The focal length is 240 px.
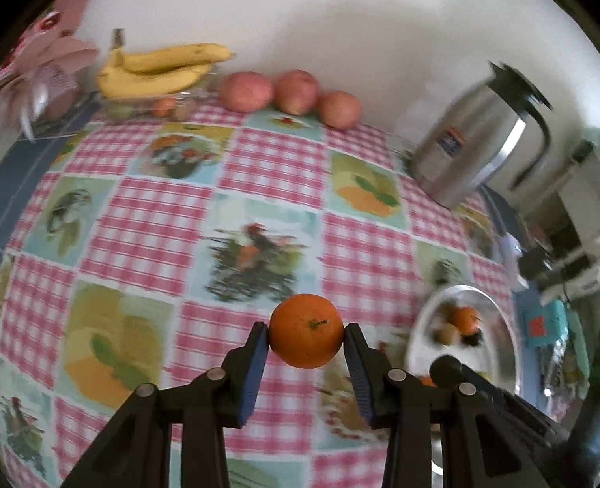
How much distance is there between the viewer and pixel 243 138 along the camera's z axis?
0.295 metres

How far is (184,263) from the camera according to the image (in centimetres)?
20.0

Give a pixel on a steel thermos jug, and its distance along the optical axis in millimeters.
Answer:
[477, 141], 253 millimeters

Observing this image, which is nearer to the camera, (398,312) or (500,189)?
(398,312)

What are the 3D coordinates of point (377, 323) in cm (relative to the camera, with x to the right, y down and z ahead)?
(7.6, 7.7, 22.0)

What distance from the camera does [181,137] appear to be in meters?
0.271

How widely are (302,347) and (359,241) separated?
18.0cm

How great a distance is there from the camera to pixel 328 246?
24.8cm

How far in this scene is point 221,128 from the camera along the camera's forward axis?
29.9 centimetres

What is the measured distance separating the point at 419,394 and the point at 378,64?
0.446 meters

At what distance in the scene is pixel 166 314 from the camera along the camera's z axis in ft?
0.570

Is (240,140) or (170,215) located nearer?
(170,215)

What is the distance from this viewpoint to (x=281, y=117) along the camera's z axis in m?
0.350

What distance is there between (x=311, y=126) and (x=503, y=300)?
432mm

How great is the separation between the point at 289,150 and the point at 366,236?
5.84 inches

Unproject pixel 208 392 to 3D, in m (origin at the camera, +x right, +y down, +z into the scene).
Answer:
(-0.028, 0.045, 0.060)

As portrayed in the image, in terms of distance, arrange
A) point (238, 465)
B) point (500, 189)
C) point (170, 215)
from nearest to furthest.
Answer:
1. point (238, 465)
2. point (170, 215)
3. point (500, 189)

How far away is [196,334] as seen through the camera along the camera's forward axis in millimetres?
174
